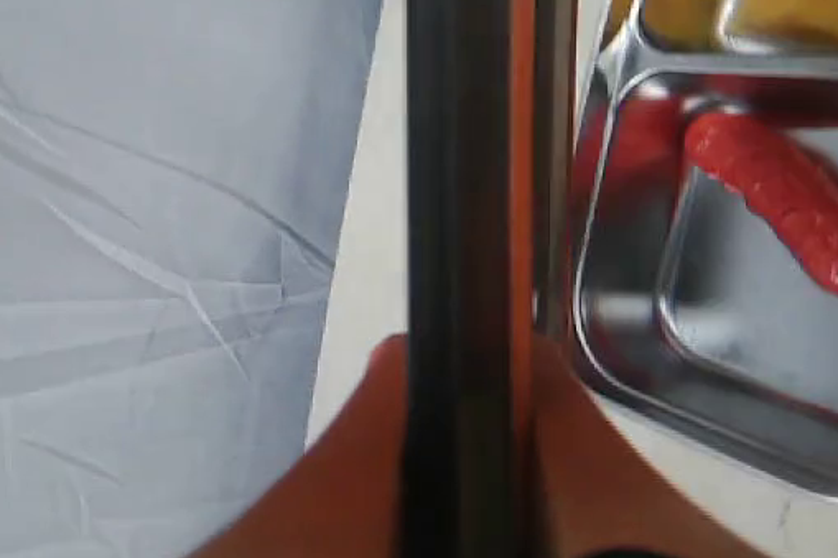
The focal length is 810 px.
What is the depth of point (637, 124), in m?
0.32
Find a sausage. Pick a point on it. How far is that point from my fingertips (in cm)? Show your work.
Where the fingertips would meet: at (469, 398), depth ≈ 12.0 cm
Sausage: at (759, 162), depth ≈ 29.4 cm
Forward = object depth - fingertip depth = 29.4 - 12.0 = 17.4 cm
Right of the fingertips ≈ 10.7 cm
Down from the fingertips ≈ -3.9 cm
Straight-line distance = √(forward² + right² + down²) = √(17.4² + 10.7² + (-3.9)²) = 20.8 cm
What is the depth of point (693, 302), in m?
0.33
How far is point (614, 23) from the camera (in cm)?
31.5
